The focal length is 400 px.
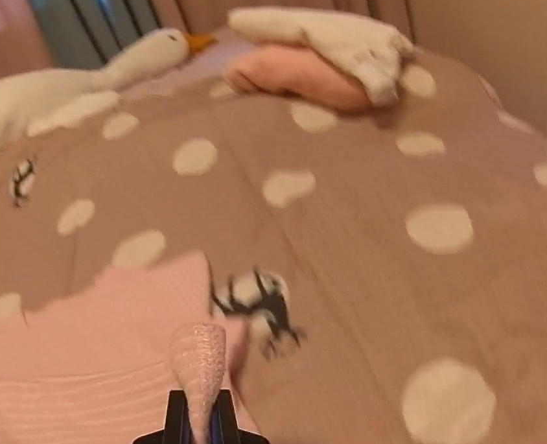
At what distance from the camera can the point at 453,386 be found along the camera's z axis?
0.773ft

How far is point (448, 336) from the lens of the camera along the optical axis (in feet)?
0.890

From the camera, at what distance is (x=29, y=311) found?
0.399 m

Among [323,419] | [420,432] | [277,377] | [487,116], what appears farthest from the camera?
[487,116]

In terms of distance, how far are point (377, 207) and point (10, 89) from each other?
81.3 cm

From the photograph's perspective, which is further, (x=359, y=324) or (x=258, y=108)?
(x=258, y=108)

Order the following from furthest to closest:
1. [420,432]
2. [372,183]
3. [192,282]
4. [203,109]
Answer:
[203,109]
[372,183]
[192,282]
[420,432]

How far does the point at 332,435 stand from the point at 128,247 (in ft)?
1.097

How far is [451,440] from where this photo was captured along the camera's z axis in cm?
20.2

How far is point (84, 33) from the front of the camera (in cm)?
118.2

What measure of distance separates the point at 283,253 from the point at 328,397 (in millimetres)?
165

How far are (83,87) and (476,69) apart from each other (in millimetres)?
1199

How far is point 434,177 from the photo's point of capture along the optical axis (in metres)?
0.446

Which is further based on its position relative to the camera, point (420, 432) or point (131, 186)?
point (131, 186)

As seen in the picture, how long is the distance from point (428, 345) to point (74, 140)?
0.652 m

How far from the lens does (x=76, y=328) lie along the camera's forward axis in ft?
1.146

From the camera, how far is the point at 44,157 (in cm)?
63.8

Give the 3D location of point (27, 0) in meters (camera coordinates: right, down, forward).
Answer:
(-0.810, -0.862, 1.094)

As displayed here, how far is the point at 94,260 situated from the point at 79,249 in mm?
48

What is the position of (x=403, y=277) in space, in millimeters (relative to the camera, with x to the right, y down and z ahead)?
(112, 43, 330)

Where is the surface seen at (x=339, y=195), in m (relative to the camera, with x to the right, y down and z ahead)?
(0.075, -0.031, 0.449)

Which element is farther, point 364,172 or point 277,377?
point 364,172

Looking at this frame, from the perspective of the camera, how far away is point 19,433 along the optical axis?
0.165 meters
